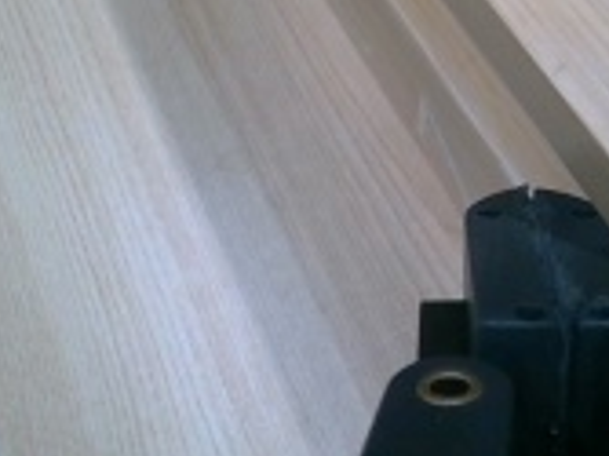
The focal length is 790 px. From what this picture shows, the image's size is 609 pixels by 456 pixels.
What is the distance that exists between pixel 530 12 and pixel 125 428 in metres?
0.145

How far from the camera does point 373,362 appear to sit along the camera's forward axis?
0.183 metres

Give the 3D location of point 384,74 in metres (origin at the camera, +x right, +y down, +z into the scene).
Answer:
(0.020, -0.038, 0.195)

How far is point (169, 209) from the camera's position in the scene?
0.707 feet

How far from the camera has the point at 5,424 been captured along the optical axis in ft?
0.672

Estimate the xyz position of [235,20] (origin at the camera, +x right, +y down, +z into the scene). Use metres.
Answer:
(-0.019, -0.060, 0.235)

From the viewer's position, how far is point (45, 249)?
0.222 m

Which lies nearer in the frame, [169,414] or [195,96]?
[169,414]

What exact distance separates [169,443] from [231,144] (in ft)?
0.252

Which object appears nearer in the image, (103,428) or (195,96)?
(103,428)

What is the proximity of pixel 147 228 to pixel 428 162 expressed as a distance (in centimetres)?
7.5

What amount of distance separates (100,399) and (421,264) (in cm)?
8.2

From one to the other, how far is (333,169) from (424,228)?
0.030m

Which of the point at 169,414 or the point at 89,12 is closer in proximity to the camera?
the point at 169,414

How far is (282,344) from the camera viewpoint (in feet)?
0.627

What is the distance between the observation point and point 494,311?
0.254ft

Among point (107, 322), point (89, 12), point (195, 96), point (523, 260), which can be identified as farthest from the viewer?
point (89, 12)

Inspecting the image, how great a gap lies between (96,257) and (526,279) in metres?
0.153

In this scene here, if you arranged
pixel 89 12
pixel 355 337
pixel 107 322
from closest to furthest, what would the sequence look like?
pixel 355 337 → pixel 107 322 → pixel 89 12

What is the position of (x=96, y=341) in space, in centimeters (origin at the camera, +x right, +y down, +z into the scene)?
(-4.9, 2.7, 20.6)

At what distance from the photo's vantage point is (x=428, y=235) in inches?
7.51

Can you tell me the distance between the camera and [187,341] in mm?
199

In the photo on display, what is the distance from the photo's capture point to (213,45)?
234 millimetres
